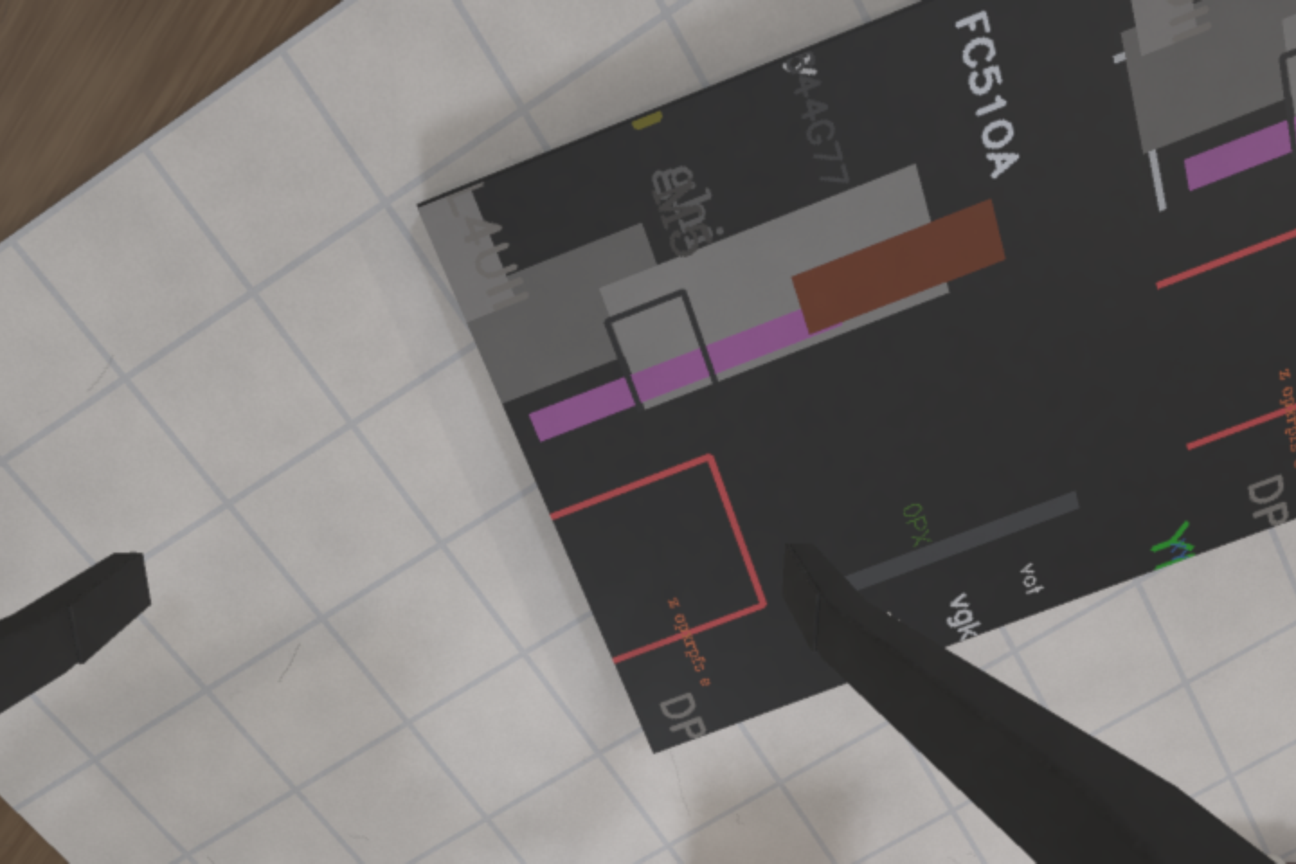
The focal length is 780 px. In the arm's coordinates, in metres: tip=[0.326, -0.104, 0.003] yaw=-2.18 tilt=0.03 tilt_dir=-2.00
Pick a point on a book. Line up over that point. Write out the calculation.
Book: pixel (935, 323)
Spot straight below the gripper: (497, 473)
Error right in the picture ≈ 0.100 m
Error up in the picture ≈ 0.036 m
Picture right, in the arm's axes = (cos(yaw), sin(yaw)) = (cos(-2.18), sin(-2.18)) = (-0.572, -0.820)
Picture up, in the arm's axes = (-sin(yaw), cos(yaw)) = (0.820, -0.572)
Move = error right × picture right + error up × picture up = 0.100 × (-0.572, -0.820) + 0.036 × (0.820, -0.572) = (-0.028, -0.103) m
Target = tip + move = (0.326, -0.104) + (-0.028, -0.103) = (0.298, -0.207) m
Distance to move = √((-0.028)² + (-0.103)²) = 0.107 m
Lined up already (within 0.02 m)? 0.107 ≥ 0.02, so no
